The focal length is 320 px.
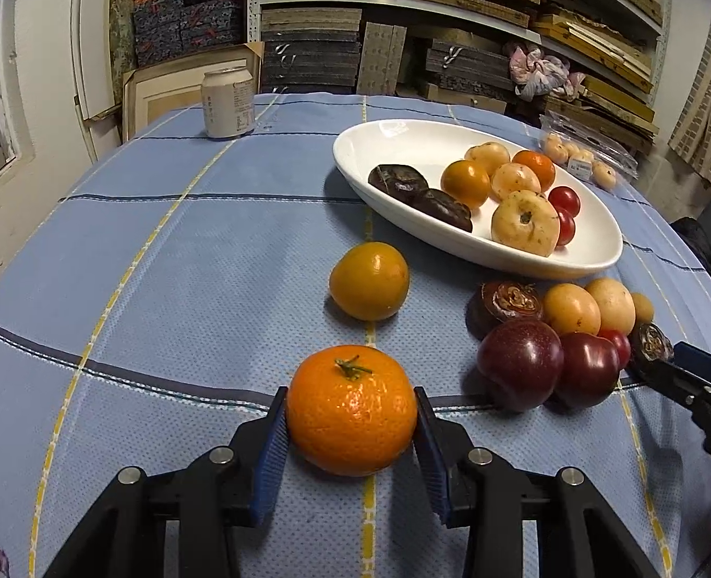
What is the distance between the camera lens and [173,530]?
0.265 feet

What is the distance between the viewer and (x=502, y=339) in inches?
4.71

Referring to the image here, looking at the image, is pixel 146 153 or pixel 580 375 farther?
pixel 146 153

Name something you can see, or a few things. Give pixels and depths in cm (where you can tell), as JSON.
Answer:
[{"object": "blue tablecloth", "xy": [193, 281], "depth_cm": 17.3}, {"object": "white dish", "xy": [585, 259]}, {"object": "orange mandarin", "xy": [351, 409], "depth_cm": 8.8}]

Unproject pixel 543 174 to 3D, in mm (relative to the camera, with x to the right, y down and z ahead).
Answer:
(178, -112, 255)

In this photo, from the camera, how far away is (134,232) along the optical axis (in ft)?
0.67

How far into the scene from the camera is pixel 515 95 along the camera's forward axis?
3.528ft

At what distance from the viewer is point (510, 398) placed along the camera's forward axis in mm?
115

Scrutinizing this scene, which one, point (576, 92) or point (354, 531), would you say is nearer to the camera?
point (354, 531)

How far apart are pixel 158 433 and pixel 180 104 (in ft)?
4.50

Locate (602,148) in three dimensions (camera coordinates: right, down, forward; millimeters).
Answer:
(407, -242, 377)

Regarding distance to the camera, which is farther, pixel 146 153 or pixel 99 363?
pixel 146 153

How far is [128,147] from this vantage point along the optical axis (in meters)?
0.32

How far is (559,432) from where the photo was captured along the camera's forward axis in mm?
122

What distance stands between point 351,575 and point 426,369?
97 mm

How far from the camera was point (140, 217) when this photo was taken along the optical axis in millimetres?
216

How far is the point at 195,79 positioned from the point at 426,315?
135.2 cm

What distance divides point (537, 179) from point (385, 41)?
1.18m
